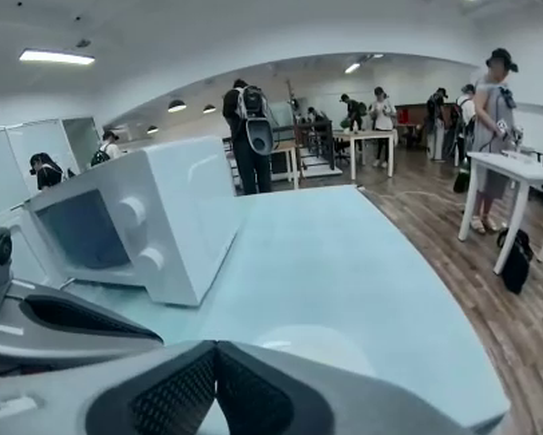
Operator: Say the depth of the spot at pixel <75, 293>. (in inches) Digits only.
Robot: 12.2
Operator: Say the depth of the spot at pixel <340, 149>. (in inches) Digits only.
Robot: 194.9
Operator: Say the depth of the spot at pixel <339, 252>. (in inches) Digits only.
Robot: 16.5
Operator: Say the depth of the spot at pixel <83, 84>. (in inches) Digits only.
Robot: 106.4
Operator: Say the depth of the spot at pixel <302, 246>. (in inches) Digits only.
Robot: 17.7
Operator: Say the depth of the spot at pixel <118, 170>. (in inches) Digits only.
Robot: 7.7
